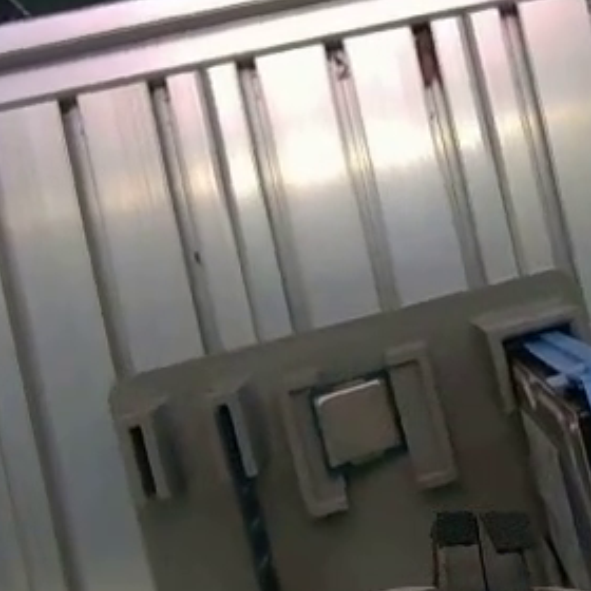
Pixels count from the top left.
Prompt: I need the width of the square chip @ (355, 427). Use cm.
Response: around 3.2 centimetres

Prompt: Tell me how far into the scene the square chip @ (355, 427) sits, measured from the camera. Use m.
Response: around 0.351 metres

